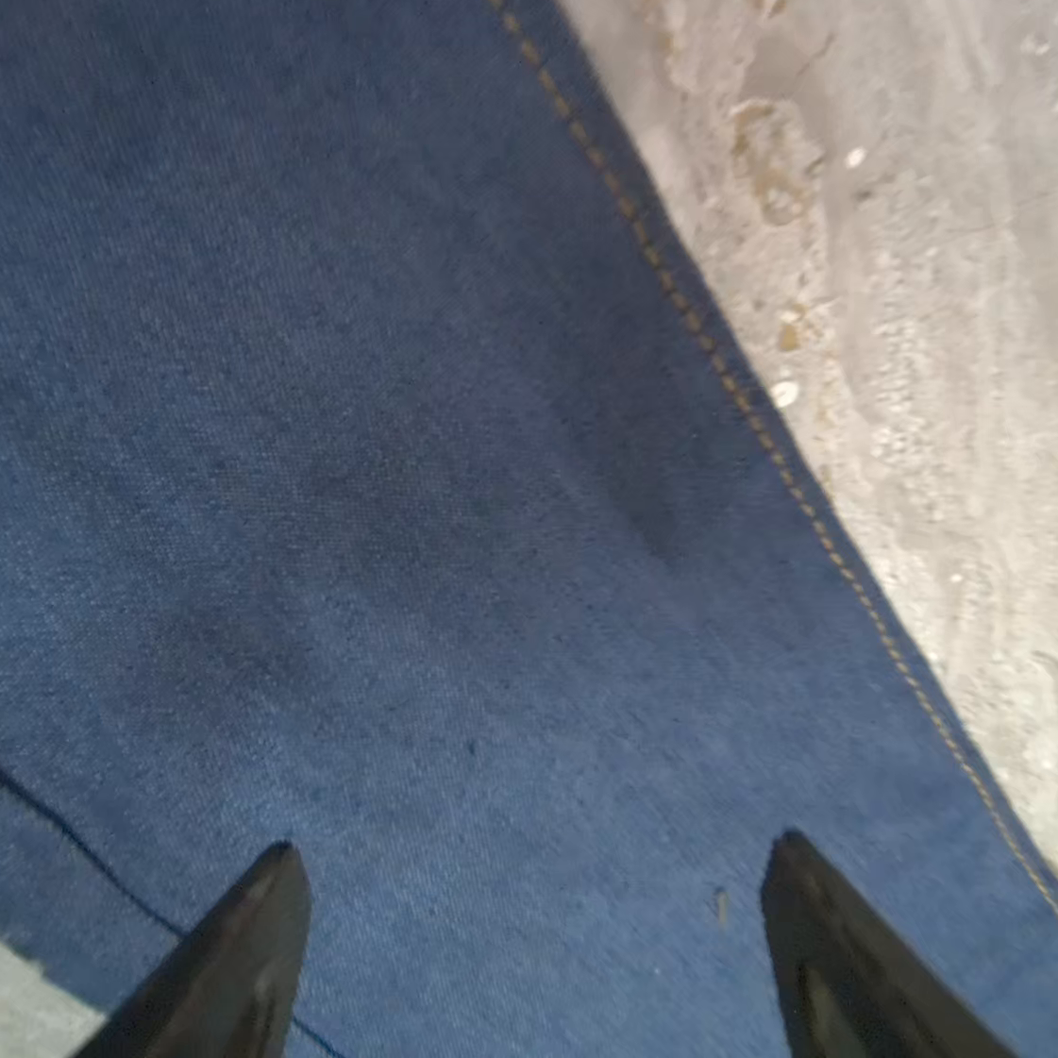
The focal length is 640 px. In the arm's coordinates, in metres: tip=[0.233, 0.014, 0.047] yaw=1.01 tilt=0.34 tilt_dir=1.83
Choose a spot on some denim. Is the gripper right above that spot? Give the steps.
Denim: at (222, 494)
Where the gripper would land: (482, 732)
Offset right in the image: about -0.045 m
Offset up in the image: about 0.049 m
Image right, in the arm's axes = (cos(yaw), sin(yaw)) = (cos(1.01), sin(1.01)) = (0.532, 0.847)
Image up, in the arm's axes = (-sin(yaw), cos(yaw)) = (-0.847, 0.532)
Move = offset right * image right + offset up * image up = -0.045 * (0.532, 0.847) + 0.049 * (-0.847, 0.532) = (-0.065, -0.012) m
Goal = tip + move = (0.233, 0.014) + (-0.065, -0.012) = (0.168, 0.002) m
Length of the move = sqrt((-0.065)^2 + (-0.012)^2) = 0.066 m
Lined up (within 0.02 m)? 0.066 >= 0.02, so no
